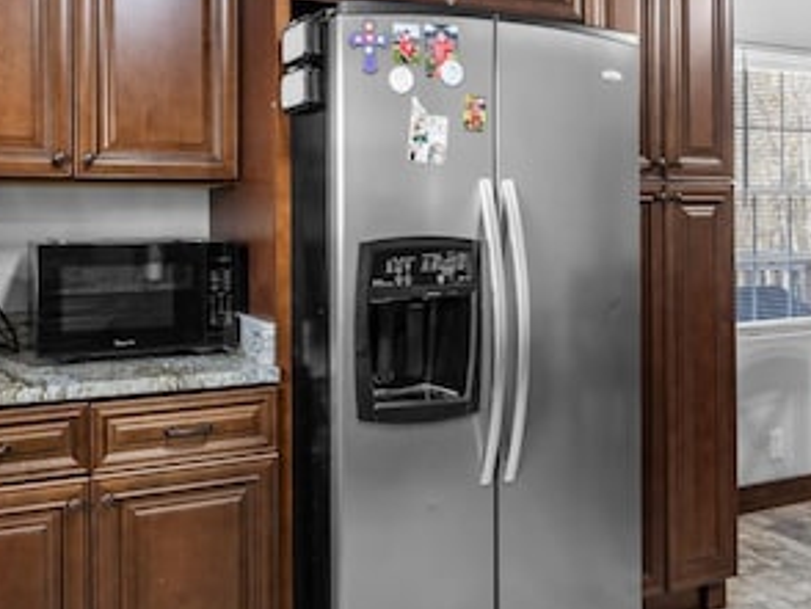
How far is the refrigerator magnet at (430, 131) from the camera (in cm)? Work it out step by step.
Edges: (418, 98), (414, 163)
Real size: about 15.4 cm
Size in pixels = sqrt((418 - 414)^2 + (163 - 98)^2) = 65 px
Focal length: about 900 px
Depth = focal length * real size / size in pixels = 900 * 15.4 / 65 = 213.2 cm
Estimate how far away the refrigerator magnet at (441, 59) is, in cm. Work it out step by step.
Edges: (446, 23), (446, 85)
Real size: about 14.7 cm
Size in pixels = 85 - 23 = 62 px
Depth = focal length * real size / size in pixels = 900 * 14.7 / 62 = 213.4 cm
